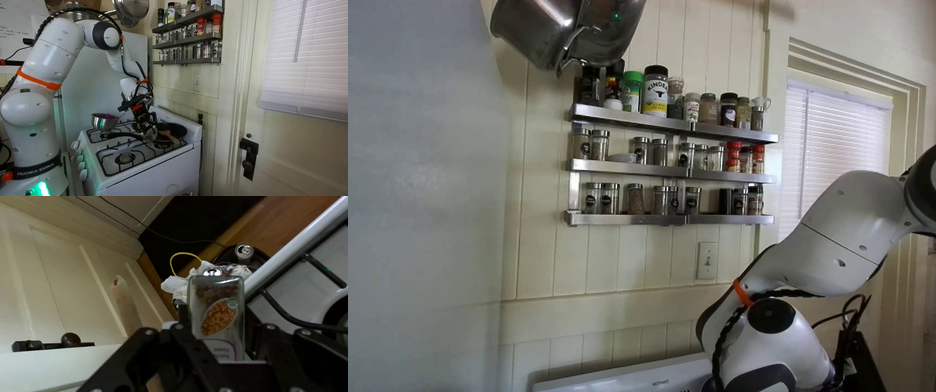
From the lens, the spot at (132, 277) is about 60 inches away.
Between the spot at (53, 277) and the jar seen at (217, 316), the nearer to the camera turns out to be the jar seen at (217, 316).
distance from the spot at (132, 277) to the spot at (192, 291) is roughly 56 inches
For the spot at (27, 380) versus the spot at (242, 225), the deeper object is the spot at (242, 225).
In this image, the depth of the spot at (119, 227) is roughly 65 inches.
Looking at the spot at (192, 291) and the spot at (10, 207), the one further back is the spot at (10, 207).
As the crow flies, the jar seen at (217, 316) to the spot at (27, 380) is 16 inches.
